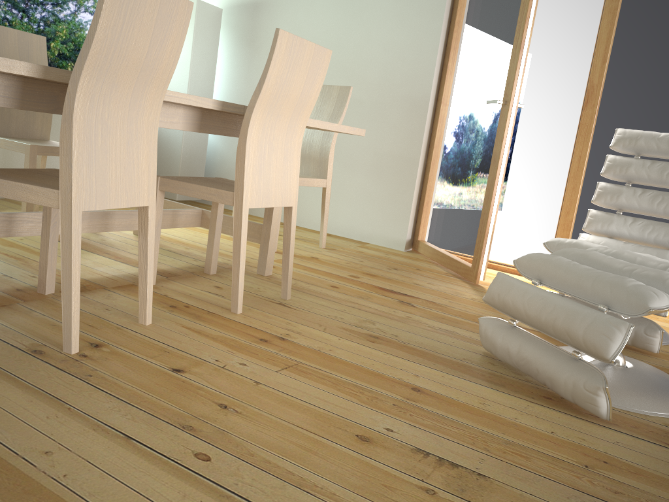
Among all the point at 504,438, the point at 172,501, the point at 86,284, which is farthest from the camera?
the point at 86,284

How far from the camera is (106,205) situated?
5.37 ft

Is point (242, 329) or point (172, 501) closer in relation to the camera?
point (172, 501)

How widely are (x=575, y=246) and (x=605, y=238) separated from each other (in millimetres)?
468

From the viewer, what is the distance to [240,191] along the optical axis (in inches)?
81.7

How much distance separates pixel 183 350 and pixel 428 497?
2.84ft

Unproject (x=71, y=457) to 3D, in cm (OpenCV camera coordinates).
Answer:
(-51, 43, 112)

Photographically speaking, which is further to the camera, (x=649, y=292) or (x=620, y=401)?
(x=620, y=401)

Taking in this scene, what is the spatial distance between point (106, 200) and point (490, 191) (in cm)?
213

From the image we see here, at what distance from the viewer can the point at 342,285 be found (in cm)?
279

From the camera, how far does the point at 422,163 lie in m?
3.95

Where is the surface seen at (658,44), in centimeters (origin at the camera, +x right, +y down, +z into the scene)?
(184, -108, 329)

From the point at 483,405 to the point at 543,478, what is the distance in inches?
13.9

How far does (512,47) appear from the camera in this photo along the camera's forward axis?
10.2ft

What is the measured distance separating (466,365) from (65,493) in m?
1.30

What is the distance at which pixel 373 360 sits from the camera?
6.11ft

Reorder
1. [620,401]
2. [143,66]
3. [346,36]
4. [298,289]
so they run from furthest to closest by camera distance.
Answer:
[346,36] > [298,289] > [620,401] > [143,66]

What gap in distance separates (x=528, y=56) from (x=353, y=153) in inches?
1093

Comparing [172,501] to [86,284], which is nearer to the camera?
[172,501]

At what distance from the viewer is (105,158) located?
1.61 m

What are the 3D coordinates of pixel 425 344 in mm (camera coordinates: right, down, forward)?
(330, 402, 2094)

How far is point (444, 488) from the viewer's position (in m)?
1.20

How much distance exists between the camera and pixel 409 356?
195 cm
